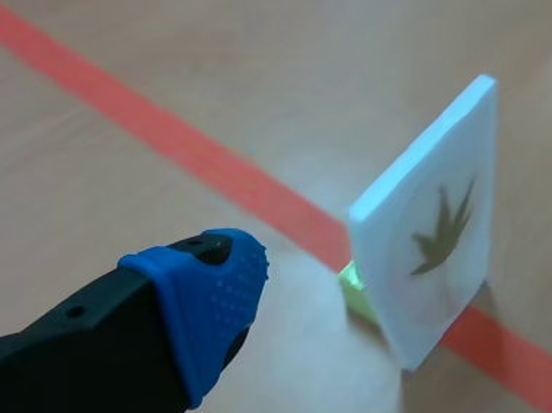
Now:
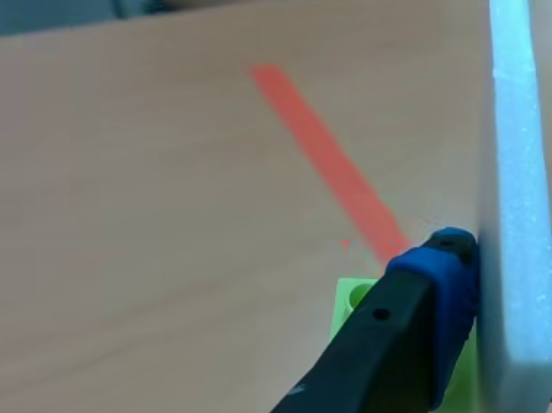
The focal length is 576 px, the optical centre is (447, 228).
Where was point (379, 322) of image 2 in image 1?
on the gripper
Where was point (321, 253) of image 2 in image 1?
[37, 118]
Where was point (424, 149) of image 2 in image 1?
out of view
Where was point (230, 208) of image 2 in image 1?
out of view
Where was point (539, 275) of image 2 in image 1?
moved
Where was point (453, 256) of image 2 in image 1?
on the gripper
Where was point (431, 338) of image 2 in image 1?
on the gripper
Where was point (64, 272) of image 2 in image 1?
out of view
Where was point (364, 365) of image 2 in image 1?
on the gripper
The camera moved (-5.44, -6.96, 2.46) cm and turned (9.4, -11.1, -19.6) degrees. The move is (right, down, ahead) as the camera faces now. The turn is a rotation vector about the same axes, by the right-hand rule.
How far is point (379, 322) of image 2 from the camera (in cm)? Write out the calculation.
Match in image 1: it moves with the camera, so can't triangulate
Depth: about 8.7 cm
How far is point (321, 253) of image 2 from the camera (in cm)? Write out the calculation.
Match in image 1: (37, 118)
Lens distortion: too large to triangulate
Depth: about 27.7 cm
